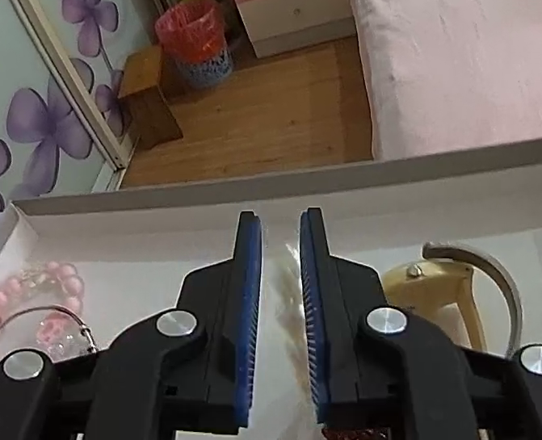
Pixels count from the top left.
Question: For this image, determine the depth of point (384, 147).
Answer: Somewhere near 0.761 metres.

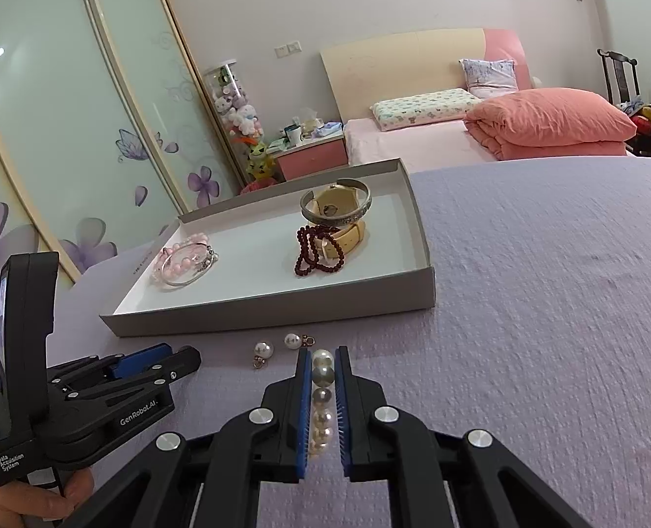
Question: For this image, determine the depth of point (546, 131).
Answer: Somewhere near 0.759 metres.

